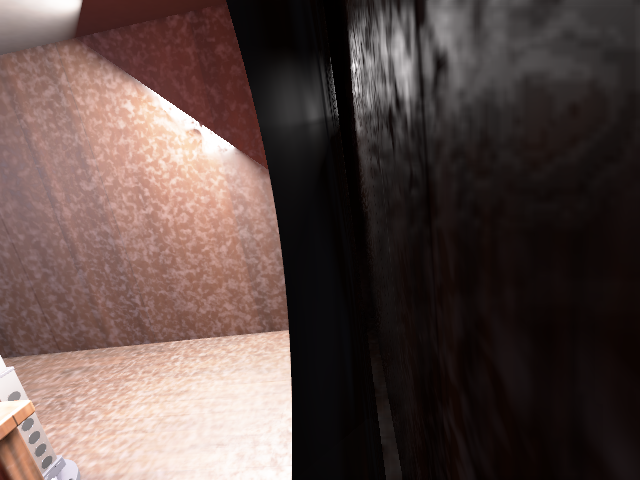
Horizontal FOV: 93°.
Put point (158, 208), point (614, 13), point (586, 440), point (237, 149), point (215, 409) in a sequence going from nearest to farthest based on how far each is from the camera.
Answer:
point (614, 13) < point (586, 440) < point (215, 409) < point (237, 149) < point (158, 208)

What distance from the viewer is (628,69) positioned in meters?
0.079

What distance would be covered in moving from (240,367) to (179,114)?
6.891ft

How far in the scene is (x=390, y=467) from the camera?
5.008ft

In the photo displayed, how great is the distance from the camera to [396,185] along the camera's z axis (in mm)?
485

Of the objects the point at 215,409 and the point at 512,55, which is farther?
the point at 215,409

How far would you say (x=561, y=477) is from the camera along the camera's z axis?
13.4 cm

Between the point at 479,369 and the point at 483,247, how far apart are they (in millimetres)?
96

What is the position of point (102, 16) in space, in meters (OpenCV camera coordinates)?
(-1.515, -1.557, 2.129)

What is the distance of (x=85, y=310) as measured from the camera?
303.6 centimetres

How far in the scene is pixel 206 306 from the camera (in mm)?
2919

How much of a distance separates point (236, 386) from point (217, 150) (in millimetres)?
1853

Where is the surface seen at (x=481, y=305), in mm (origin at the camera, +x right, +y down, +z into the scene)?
(105, 43, 199)

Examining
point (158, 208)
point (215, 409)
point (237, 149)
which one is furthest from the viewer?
point (158, 208)

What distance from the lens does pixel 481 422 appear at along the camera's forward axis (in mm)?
229

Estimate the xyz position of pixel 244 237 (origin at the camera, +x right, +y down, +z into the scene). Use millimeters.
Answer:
(-666, -22, 2698)

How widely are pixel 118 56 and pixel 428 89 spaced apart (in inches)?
117.39

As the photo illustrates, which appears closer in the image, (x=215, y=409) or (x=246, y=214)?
(x=215, y=409)

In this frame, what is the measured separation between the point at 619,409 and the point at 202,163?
9.065 feet

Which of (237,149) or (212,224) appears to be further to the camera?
(212,224)

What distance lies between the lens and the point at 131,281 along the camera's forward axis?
2.906 m

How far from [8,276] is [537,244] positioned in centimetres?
426.9

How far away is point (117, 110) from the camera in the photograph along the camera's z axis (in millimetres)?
2481
